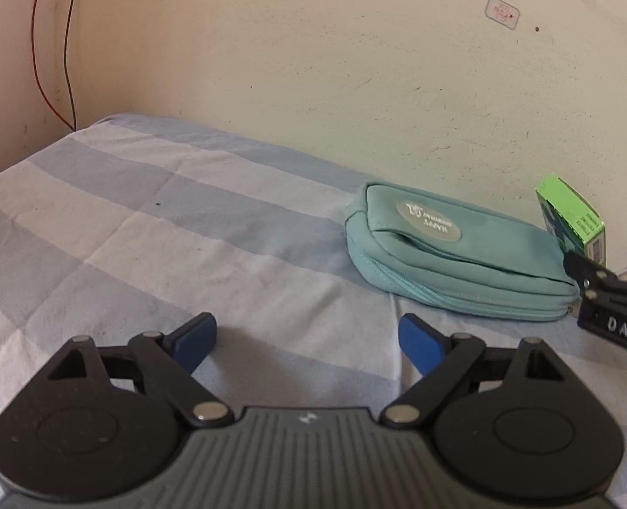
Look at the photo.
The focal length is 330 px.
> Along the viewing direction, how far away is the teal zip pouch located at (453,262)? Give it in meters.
0.199
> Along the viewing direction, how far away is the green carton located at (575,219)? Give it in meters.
0.198
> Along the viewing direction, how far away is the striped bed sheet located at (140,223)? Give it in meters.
0.204
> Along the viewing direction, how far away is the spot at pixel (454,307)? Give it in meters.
0.198
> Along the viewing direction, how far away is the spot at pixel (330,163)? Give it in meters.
0.333
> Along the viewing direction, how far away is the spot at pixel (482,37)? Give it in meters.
0.224
